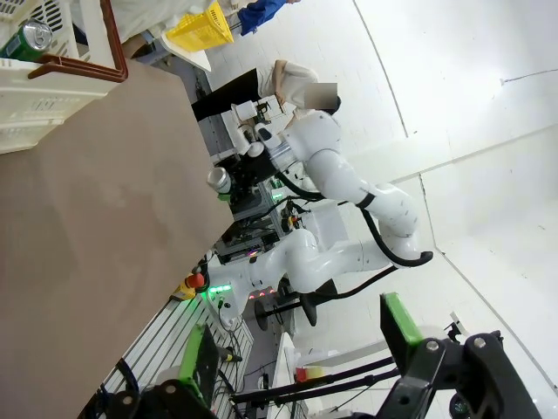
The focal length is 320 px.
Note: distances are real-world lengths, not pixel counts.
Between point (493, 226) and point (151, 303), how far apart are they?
488.8 centimetres

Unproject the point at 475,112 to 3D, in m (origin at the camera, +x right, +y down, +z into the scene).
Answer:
(2.693, -1.404, 3.588)

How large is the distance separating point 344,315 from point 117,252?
3804 millimetres

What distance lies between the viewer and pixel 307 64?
152.66 inches

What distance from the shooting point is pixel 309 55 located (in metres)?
3.82

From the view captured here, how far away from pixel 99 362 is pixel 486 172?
15.870 feet

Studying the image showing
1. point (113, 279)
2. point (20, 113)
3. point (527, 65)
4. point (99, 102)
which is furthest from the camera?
point (527, 65)

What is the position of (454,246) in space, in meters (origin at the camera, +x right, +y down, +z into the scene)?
(2.567, 0.465, 4.118)

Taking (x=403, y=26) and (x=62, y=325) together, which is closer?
(x=62, y=325)

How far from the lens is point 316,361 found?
3.781 ft

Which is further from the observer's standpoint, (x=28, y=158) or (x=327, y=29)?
(x=327, y=29)

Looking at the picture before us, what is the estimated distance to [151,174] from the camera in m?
0.70

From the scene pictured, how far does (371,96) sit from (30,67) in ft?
13.79

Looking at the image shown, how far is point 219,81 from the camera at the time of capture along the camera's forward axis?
4187 mm

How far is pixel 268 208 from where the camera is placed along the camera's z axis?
272.1cm

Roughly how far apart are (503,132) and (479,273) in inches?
79.88

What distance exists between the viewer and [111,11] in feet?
1.02

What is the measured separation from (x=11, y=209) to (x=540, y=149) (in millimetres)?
5373

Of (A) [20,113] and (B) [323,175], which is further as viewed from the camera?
(B) [323,175]

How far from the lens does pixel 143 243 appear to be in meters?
0.59

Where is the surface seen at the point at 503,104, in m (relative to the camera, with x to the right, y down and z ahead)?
(3.127, -1.537, 3.424)

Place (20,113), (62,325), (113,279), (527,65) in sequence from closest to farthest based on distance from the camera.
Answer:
(20,113)
(62,325)
(113,279)
(527,65)

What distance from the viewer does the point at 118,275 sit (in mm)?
489
